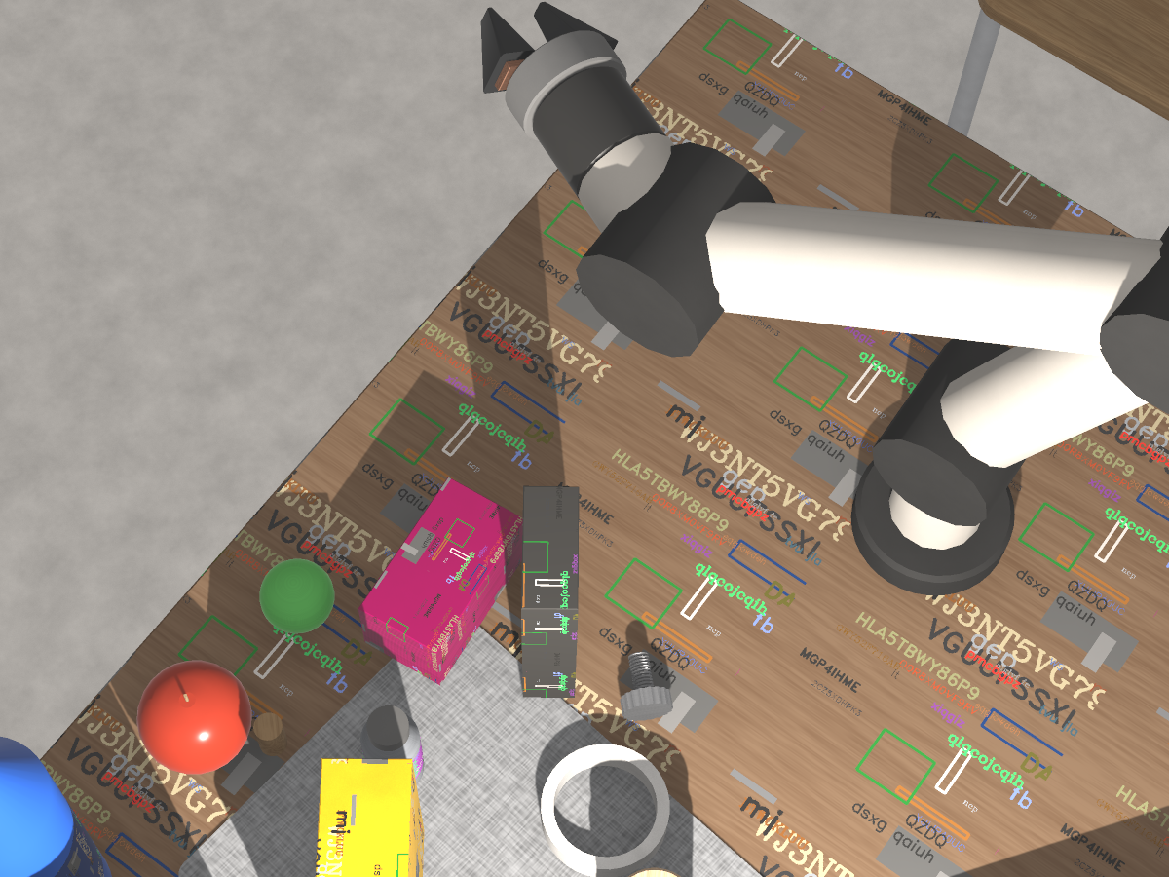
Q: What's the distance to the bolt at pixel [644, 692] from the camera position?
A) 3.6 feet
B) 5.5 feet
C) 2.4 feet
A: B
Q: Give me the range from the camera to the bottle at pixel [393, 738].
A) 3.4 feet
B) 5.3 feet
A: B
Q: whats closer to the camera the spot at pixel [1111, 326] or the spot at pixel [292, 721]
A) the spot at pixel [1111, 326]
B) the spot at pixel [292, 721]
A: A
